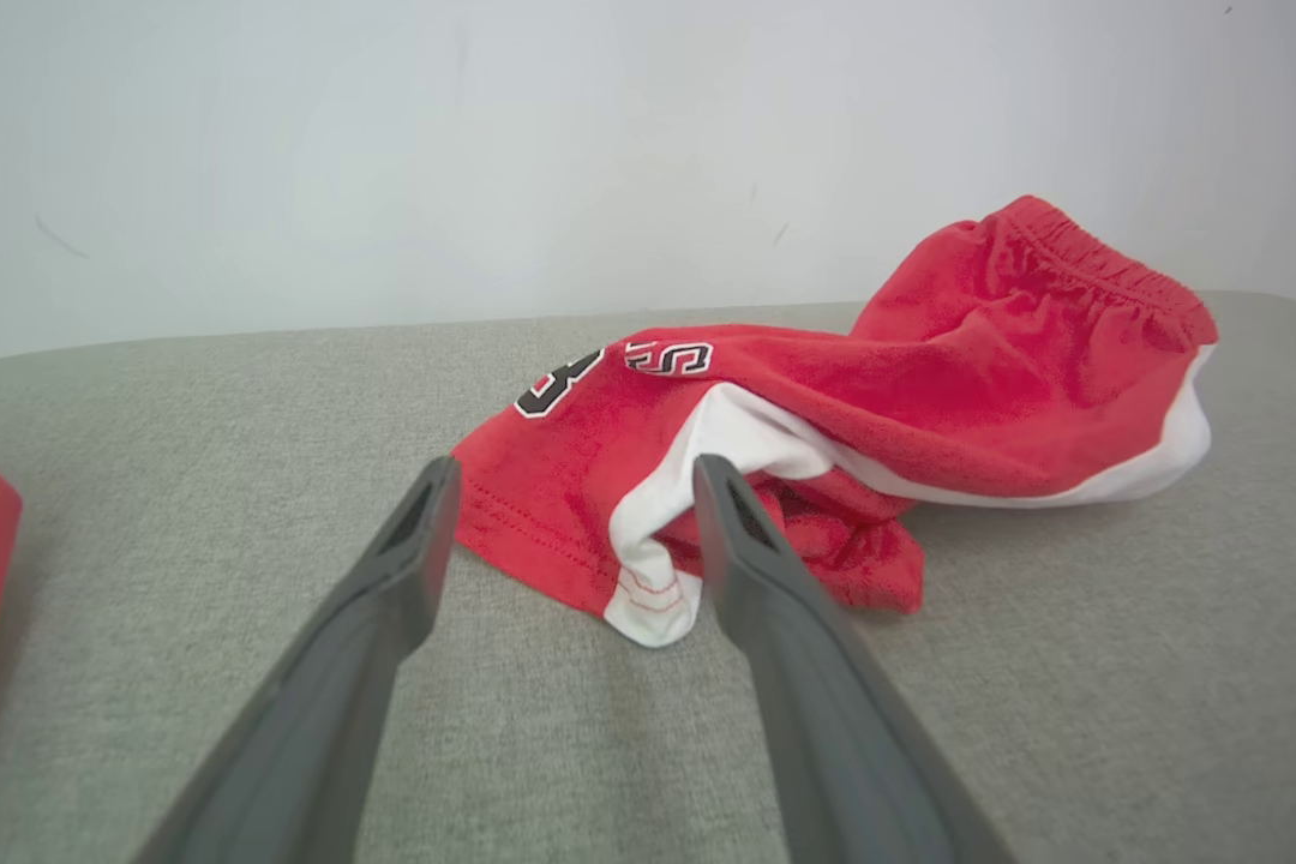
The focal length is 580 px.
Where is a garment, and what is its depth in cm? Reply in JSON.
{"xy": [999, 394], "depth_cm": 18.1}
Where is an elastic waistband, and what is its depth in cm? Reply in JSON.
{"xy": [1101, 265], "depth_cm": 20.8}
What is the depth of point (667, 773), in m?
0.130
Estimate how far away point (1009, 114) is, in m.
0.456
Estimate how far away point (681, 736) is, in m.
0.136
